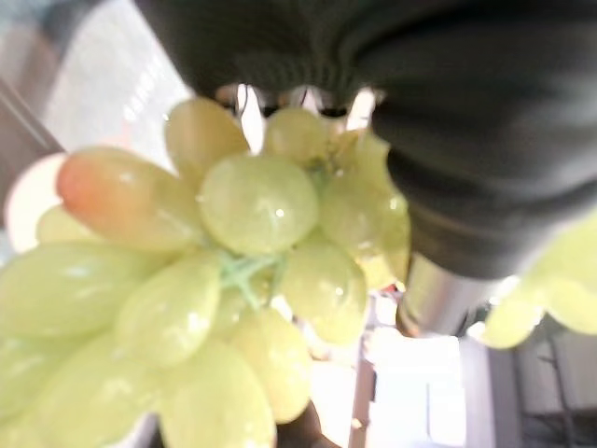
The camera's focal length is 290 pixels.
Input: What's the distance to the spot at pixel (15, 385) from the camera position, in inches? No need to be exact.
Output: 3
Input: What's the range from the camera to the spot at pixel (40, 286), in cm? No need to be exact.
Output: 8
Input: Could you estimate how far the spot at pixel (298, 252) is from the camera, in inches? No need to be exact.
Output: 4
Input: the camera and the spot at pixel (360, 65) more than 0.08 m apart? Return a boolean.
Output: false
